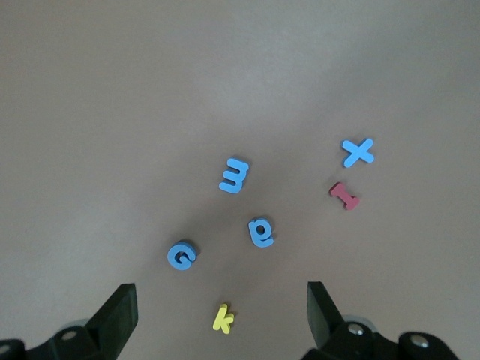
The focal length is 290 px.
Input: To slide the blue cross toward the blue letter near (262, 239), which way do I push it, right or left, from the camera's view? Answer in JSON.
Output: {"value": "left"}
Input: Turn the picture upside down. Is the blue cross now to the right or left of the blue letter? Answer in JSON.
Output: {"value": "left"}
